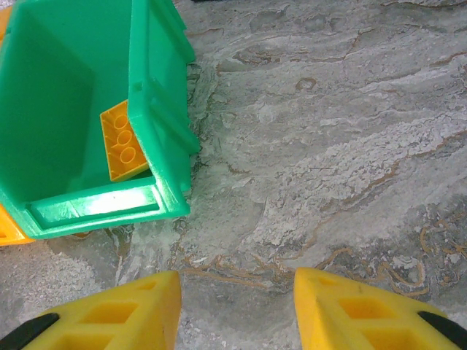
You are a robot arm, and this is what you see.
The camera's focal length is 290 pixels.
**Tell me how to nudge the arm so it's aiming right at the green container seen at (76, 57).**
Slide 0.146 m left and 0.059 m up.

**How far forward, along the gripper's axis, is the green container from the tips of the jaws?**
About 0.214 m.

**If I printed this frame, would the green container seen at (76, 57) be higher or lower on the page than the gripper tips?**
In the frame, the green container seen at (76, 57) appears higher than the gripper tips.

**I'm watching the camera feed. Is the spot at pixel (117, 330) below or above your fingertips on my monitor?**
The spot at pixel (117, 330) appears below the fingertips in the photo.

